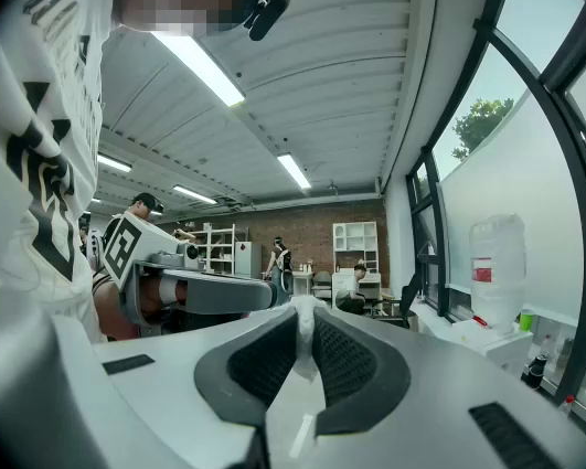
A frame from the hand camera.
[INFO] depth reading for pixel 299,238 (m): 4.37
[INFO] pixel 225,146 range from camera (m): 2.42
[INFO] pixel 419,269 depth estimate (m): 2.42
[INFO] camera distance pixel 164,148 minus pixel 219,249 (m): -2.35
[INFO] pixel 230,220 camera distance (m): 5.16
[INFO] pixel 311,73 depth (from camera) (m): 1.21
